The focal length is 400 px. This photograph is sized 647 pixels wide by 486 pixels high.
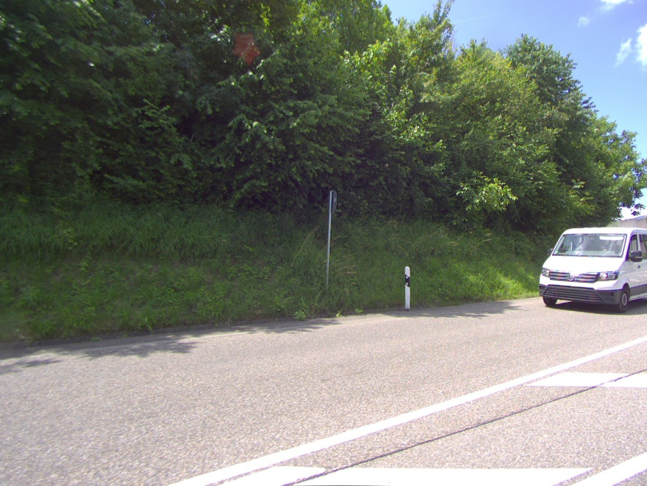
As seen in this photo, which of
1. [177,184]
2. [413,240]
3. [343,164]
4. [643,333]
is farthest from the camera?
[413,240]

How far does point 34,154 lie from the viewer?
858 cm

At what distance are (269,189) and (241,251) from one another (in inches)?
99.6

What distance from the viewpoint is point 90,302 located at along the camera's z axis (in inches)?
281

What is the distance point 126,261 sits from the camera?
27.1ft

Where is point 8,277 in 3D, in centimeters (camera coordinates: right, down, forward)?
(-533, 57, 702)

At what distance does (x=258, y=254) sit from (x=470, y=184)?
11230 millimetres

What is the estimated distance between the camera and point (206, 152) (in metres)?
10.5

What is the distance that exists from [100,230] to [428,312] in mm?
7338

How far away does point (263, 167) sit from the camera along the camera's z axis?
35.1 ft

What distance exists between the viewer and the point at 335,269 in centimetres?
1035

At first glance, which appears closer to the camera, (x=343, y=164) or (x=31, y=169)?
(x=31, y=169)

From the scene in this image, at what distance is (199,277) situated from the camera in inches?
342

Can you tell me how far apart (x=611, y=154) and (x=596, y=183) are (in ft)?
50.2

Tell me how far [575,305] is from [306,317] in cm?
786

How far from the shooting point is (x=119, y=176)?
947 cm

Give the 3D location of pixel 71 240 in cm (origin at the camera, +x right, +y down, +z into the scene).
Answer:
(-489, -5, 799)

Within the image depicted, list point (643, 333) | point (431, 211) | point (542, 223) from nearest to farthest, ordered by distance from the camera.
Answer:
1. point (643, 333)
2. point (431, 211)
3. point (542, 223)

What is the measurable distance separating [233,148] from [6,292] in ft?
17.5

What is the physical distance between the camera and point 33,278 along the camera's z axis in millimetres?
7154

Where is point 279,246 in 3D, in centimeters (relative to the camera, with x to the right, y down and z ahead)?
(-115, 10, 1052)

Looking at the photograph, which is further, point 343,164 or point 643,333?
point 343,164

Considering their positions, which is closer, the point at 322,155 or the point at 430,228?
the point at 322,155
